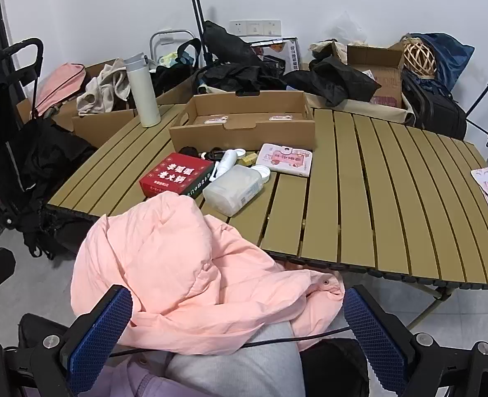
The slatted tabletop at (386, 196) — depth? Roughly 0.424 m.
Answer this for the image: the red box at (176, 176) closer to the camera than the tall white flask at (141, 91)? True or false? True.
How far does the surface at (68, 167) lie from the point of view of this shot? Roughly 0.815 m.
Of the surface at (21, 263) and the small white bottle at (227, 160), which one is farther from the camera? The surface at (21, 263).
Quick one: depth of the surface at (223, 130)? Roughly 0.526 m.
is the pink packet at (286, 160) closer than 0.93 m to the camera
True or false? True.
